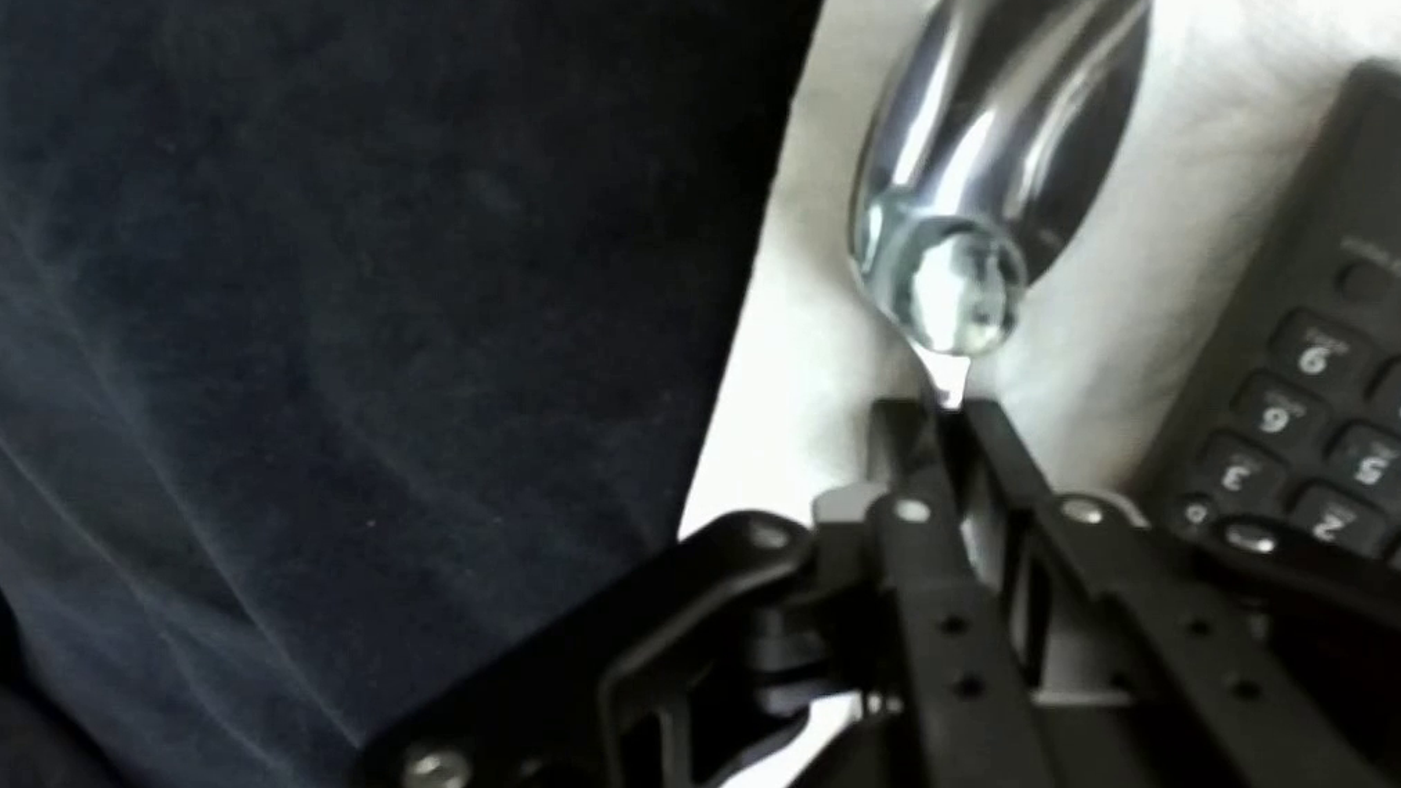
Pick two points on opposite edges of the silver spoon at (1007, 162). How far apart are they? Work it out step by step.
Actual size ≈ 3.4 cm
Endpoints: (885, 93), (1087, 208)
Size in the image = √((1087 - 885)² + (208 - 93)²) = 232 px
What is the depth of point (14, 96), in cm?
16.9
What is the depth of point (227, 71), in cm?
16.9
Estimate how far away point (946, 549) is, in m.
0.119
